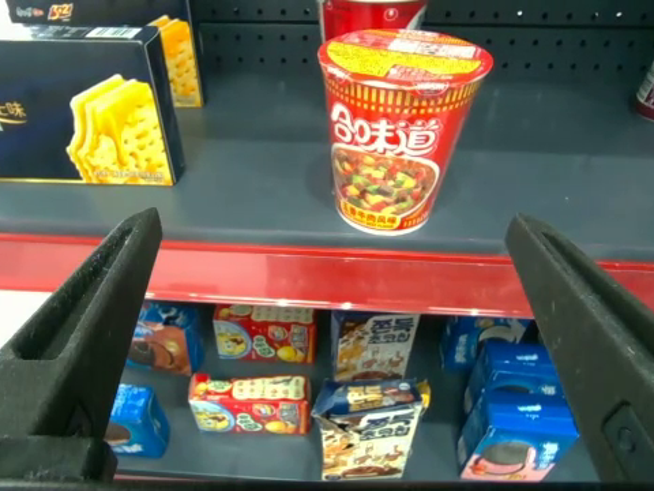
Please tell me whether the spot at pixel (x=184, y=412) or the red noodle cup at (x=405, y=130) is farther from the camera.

The spot at pixel (x=184, y=412)

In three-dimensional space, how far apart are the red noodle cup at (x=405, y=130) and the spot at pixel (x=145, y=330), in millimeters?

Roughly 490 millimeters

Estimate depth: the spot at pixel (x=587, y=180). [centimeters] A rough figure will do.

Roughly 35 centimeters

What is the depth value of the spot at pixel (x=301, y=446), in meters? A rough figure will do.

Roughly 0.57 meters

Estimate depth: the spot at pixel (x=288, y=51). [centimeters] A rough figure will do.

Roughly 49 centimeters

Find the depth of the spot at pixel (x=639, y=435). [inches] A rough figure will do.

Roughly 3 inches

